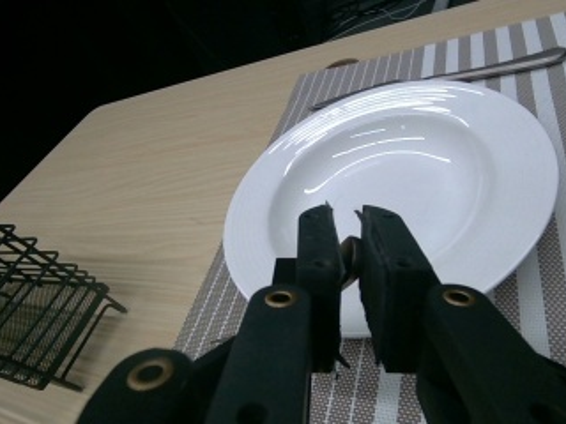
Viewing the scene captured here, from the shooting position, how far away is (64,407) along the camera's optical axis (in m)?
0.289

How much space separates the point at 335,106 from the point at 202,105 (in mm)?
285

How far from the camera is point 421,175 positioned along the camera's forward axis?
266mm

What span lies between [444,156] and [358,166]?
0.217 ft

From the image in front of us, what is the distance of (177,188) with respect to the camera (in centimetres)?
42.5

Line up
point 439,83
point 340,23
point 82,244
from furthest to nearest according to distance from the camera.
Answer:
point 340,23
point 82,244
point 439,83

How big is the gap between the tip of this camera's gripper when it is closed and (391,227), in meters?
0.021

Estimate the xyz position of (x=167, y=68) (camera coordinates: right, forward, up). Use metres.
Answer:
(-0.485, 1.658, 0.609)

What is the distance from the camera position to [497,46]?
1.106ft

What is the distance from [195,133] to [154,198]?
0.366 feet

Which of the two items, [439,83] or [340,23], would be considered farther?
[340,23]

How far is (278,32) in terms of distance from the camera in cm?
169.8

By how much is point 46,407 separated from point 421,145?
339 mm

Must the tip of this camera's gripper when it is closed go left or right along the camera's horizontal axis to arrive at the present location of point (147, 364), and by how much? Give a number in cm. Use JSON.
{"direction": "left", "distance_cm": 3.8}

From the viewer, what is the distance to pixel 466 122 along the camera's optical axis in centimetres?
25.0

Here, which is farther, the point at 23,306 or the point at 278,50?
the point at 278,50

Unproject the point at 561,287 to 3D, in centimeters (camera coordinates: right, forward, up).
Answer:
(14.2, 18.5, -3.8)

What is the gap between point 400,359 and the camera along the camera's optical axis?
0.079 m

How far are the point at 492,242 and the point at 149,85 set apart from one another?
170.5cm

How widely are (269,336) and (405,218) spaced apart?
0.677ft

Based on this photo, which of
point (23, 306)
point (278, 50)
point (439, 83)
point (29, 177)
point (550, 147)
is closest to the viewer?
point (550, 147)

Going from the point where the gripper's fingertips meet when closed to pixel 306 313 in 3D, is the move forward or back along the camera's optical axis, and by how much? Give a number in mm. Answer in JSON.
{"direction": "back", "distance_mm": 45}

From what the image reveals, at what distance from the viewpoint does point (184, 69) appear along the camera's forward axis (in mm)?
1728

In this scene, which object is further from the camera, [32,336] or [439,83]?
[32,336]

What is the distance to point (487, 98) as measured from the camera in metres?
0.247

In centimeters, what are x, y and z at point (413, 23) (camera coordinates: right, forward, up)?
(15.3, 43.9, 22.2)

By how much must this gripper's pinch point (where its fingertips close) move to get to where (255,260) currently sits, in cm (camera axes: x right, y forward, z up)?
(-3.5, 14.0, -2.5)
